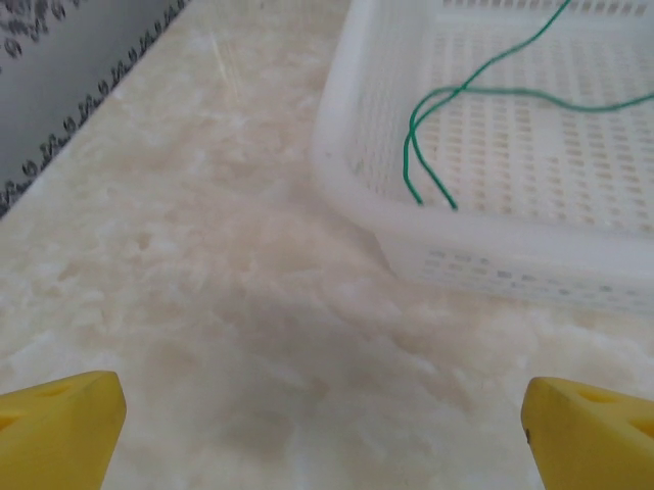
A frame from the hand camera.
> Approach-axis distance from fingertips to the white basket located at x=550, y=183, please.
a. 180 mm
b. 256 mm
a.
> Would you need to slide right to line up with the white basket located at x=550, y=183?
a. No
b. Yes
b.
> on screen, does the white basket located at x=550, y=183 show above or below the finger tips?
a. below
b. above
b.
